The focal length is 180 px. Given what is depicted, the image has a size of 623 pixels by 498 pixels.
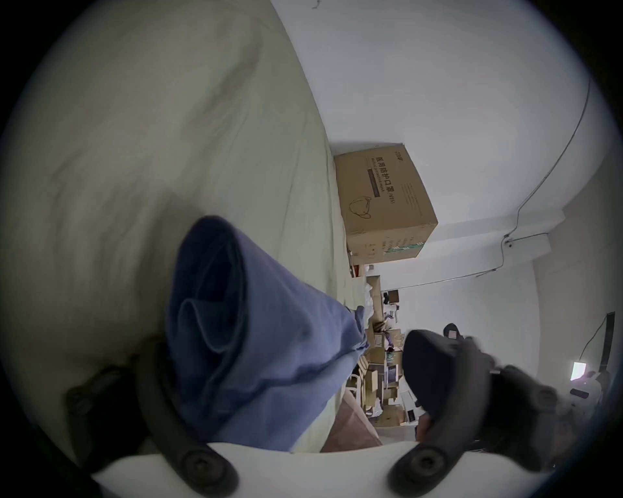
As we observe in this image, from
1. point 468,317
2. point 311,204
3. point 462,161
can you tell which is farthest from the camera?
point 468,317

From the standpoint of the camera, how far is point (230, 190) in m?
0.11

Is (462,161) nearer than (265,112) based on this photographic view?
No

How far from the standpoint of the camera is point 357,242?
37.40 inches

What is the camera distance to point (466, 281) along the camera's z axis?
297.6cm

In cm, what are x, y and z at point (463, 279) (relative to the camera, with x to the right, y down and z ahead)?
(321.8, 63.8, 300.9)

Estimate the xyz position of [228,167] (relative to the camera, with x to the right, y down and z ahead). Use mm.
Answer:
(-58, -58, 114)

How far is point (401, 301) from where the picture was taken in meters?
3.29

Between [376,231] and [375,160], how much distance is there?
0.50 meters

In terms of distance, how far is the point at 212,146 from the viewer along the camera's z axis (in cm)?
9.7

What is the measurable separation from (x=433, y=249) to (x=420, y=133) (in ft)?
7.28

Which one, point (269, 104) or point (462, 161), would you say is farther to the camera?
point (462, 161)

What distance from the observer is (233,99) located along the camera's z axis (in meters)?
0.12

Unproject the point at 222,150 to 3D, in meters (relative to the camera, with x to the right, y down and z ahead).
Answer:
(-0.062, -0.069, 0.107)

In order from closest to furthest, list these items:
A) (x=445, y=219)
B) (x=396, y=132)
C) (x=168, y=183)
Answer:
1. (x=168, y=183)
2. (x=396, y=132)
3. (x=445, y=219)

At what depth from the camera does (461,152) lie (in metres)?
0.95

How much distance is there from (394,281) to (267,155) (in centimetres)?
346.6

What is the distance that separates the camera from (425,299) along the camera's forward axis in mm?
3157

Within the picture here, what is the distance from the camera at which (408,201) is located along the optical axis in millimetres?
860

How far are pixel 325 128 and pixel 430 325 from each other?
3.78 m

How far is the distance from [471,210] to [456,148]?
1.16 meters

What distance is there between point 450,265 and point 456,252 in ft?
1.00

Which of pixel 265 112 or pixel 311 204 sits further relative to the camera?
pixel 311 204
